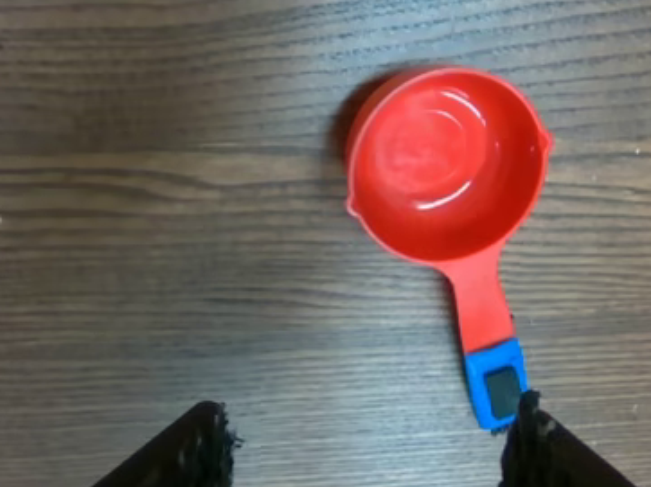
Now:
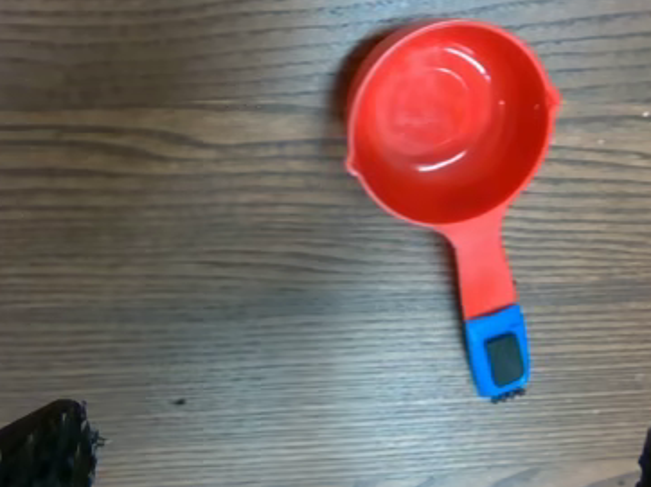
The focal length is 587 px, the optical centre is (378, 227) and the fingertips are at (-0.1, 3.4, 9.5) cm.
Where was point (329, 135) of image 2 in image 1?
[330, 176]
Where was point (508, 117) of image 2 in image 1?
[503, 158]
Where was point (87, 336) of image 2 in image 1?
[93, 373]
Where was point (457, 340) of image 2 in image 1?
[457, 373]
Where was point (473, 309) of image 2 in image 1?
[472, 344]
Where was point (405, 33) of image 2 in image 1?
[403, 79]
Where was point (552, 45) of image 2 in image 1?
[545, 87]
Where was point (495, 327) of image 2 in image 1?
[494, 361]
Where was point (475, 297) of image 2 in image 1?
[474, 331]
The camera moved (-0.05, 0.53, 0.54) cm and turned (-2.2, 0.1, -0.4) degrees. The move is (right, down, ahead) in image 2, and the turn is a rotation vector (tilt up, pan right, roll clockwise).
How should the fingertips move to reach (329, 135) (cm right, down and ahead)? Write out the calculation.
Same point in image 1: (330, 176)
Lens distortion: small
With the camera's turn undone = (330, 176) rotated by (2.2, -0.1, 0.4) degrees = (329, 153)
Disparity in y = 153 - 135 = 18 px
Pixels from centre = 153 - 227 = -74 px
Depth = (focal length × move down - pixels from centre × move ahead) / disparity = (587 × 0.53 - (-74) × 0.54) / 18 = (311.11 - (-39.96)) / 18 = 351.07 / 18 = 19.5 cm
Right of the camera = (x - centre x) × depth / focal length = (329 - 378) × 19.5 / 587 = -1.6 cm
Down from the camera = (y - centre y) × depth / focal length = (135 - 227) × 19.5 / 587 = -3.1 cm
Offset = (right, down, depth) - fingertips = (-1.6, -3.1, 19.5) - (-0.1, 3.4, 9.5) = (-1.5, -6.5, 10.0) cm
Would closing now pinch that exact spot? no
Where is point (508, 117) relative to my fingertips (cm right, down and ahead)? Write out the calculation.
Same point in image 1: (503, 158)
Lens distortion: small
With the camera's turn undone = (503, 158) rotated by (2.2, -0.1, 0.4) degrees = (503, 136)
Disparity in y = 136 - 117 = 19 px
Pixels from centre = 136 - 227 = -91 px
Depth = (focal length × move down - pixels from centre × move ahead) / disparity = (587 × 0.53 - (-91) × 0.54) / 19 = (311.11 - (-49.14)) / 19 = 360.25 / 19 = 19.0 cm
Right of the camera = (x - centre x) × depth / focal length = (508 - 378) × 19.0 / 587 = 4.2 cm
Down from the camera = (y - centre y) × depth / focal length = (117 - 227) × 19.0 / 587 = -3.6 cm
Offset = (right, down, depth) - fingertips = (4.2, -3.6, 19.0) - (-0.1, 3.4, 9.5) = (4.3, -7.0, 9.5) cm
Would closing now pinch that exact spot? no
